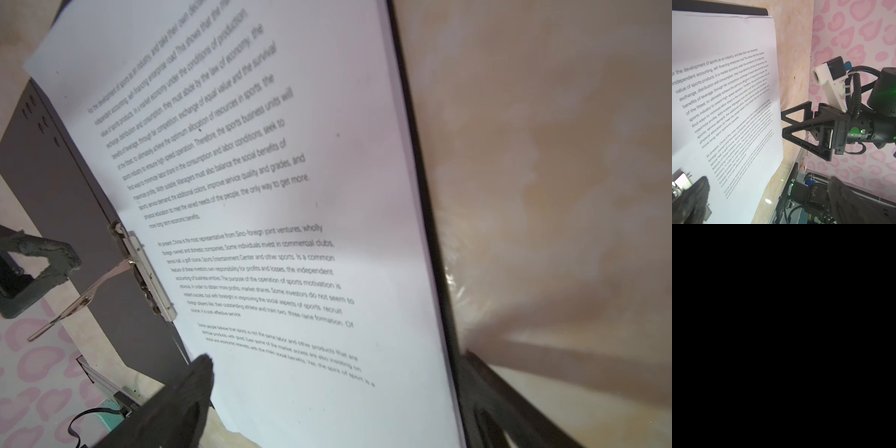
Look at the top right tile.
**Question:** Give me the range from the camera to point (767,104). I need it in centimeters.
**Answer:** 24.1 cm

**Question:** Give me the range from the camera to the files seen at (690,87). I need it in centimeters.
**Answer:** 10.0 cm

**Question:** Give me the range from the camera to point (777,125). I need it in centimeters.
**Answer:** 29.0 cm

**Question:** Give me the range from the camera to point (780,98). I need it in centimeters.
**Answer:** 30.4 cm

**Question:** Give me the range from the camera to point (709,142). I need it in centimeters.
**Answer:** 12.7 cm

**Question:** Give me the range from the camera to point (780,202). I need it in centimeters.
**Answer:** 40.0 cm

